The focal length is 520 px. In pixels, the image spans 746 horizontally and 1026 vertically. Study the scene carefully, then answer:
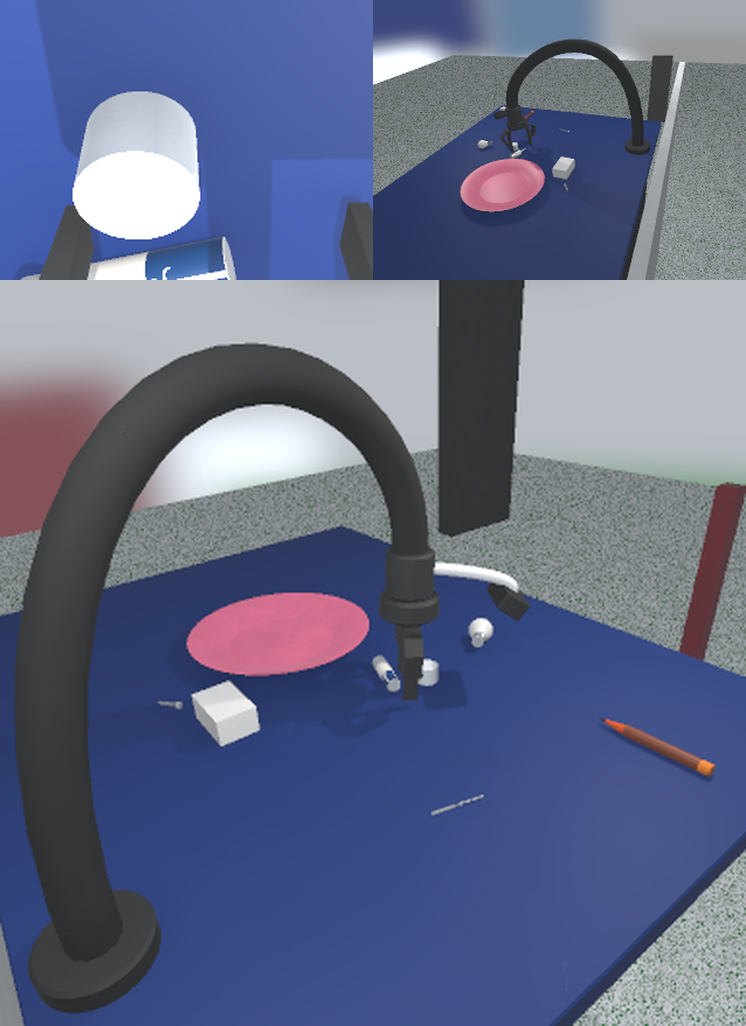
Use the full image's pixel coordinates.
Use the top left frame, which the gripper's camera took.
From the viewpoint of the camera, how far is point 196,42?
0.387ft

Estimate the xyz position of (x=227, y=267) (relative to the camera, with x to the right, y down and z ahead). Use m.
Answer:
(0.012, 0.036, 0.150)

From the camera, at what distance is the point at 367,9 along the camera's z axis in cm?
11.3

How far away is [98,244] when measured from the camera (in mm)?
164

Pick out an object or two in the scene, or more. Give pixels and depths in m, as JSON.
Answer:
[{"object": "cylinder", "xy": [138, 167], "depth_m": 0.113}]

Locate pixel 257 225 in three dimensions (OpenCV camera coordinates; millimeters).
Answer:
(22, 26, 160)

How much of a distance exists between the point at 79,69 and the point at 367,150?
8.0cm

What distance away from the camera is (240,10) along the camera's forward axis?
0.113m

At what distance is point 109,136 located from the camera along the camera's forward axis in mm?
115

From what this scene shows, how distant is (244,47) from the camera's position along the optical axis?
11.9 cm

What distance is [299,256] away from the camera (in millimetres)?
170

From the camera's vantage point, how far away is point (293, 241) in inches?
6.52
